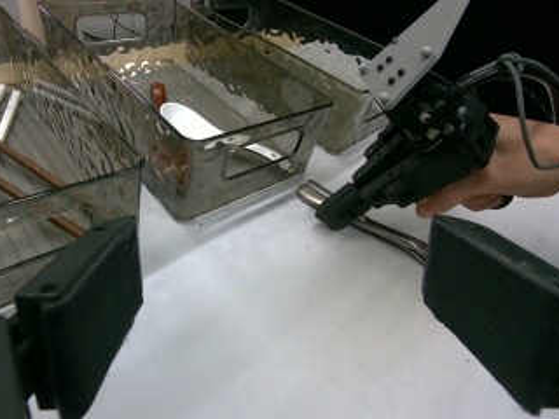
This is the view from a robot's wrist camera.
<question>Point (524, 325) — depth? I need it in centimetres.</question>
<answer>~7.2 centimetres</answer>
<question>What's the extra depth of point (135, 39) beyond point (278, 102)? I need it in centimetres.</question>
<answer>~6.0 centimetres</answer>
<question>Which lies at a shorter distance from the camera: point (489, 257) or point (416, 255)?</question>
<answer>point (489, 257)</answer>
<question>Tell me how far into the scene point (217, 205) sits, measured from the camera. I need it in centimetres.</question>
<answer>~30.4 centimetres</answer>
